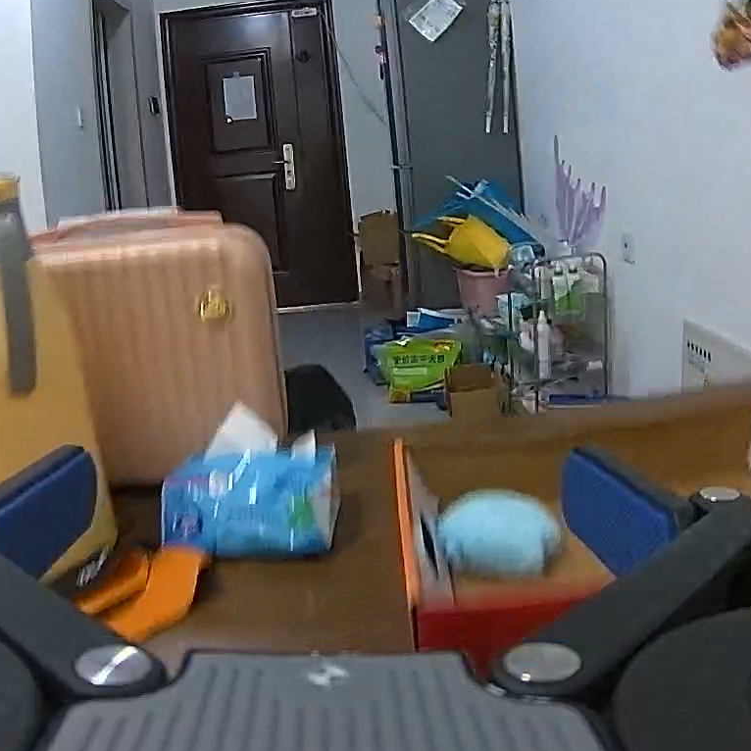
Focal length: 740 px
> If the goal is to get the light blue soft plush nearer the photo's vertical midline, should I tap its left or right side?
right
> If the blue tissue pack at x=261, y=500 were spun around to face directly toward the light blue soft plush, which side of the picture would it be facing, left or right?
right
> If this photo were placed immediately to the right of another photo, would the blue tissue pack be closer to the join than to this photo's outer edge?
yes
